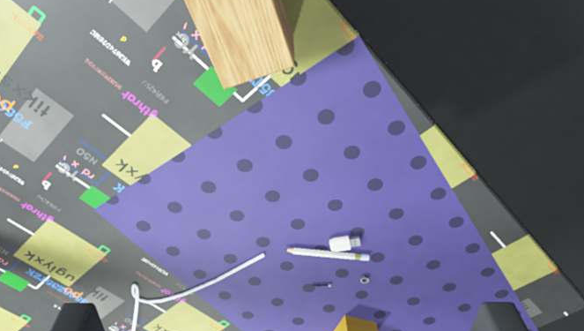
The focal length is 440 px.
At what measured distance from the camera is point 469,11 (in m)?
1.233

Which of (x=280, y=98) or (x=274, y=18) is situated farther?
(x=280, y=98)

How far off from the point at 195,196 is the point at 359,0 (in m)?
0.918

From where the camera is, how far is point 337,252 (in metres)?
0.530

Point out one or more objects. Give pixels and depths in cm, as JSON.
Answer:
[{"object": "pencil", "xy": [328, 253], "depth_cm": 52.7}, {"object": "nut", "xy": [364, 279], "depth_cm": 56.3}, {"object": "block", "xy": [238, 17], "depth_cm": 30.6}]

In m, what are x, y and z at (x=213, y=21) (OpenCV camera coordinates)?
(-0.055, -0.100, 0.307)

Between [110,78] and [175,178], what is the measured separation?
0.124 m

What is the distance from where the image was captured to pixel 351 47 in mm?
392

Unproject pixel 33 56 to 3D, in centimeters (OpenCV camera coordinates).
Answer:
(-23.4, -9.8, 39.1)

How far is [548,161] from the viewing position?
1.522 m

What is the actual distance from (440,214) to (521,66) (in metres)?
1.026

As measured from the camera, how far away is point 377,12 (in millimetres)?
1230

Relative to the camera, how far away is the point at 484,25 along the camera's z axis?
1256 millimetres

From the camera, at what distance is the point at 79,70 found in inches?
15.69

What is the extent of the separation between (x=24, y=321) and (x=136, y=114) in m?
0.399

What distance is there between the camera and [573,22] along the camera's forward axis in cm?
125.8
